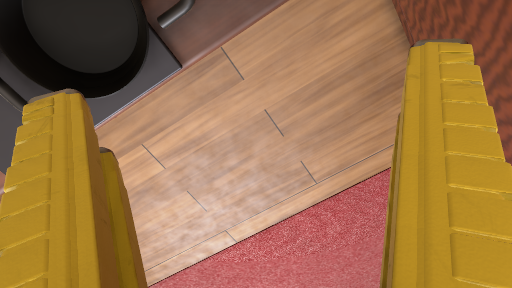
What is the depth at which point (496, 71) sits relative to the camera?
26.15 inches

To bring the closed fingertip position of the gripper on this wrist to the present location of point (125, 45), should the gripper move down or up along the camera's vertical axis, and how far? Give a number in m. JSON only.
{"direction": "up", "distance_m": 0.067}

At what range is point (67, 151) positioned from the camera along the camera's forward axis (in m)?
0.103

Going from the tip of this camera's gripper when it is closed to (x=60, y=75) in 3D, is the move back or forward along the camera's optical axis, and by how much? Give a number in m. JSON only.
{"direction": "forward", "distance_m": 0.141}

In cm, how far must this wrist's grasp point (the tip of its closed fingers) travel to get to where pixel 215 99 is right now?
106.0

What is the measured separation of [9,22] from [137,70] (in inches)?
3.90

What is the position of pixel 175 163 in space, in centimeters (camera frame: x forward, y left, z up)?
(131.7, 30.3, -7.3)

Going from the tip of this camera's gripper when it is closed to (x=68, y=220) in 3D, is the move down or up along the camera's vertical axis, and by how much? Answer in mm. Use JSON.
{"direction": "down", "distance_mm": 32}

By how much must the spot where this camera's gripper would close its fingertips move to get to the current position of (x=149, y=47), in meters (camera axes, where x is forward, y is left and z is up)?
(0.147, 0.086, 0.067)

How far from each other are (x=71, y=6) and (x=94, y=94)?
68 millimetres

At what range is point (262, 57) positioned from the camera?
112.0 cm

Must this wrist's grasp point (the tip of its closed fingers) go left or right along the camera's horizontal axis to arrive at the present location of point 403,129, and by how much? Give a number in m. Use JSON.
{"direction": "right", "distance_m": 0.042}

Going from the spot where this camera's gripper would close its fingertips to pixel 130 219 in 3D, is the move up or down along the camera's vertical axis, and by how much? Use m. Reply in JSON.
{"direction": "down", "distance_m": 0.042}

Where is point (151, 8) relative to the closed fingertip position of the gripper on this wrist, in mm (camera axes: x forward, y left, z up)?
(136, 81, 95)

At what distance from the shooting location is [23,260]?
0.074m

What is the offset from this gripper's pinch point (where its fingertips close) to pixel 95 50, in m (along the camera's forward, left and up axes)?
(0.141, 0.129, 0.063)

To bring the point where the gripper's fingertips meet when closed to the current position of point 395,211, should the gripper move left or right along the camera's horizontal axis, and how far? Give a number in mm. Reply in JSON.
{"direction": "right", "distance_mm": 33}

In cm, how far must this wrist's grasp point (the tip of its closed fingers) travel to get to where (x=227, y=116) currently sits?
108.5

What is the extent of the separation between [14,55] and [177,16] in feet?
0.421

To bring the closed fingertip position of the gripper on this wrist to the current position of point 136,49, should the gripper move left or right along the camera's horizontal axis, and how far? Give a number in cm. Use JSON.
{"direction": "left", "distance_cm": 9.4}
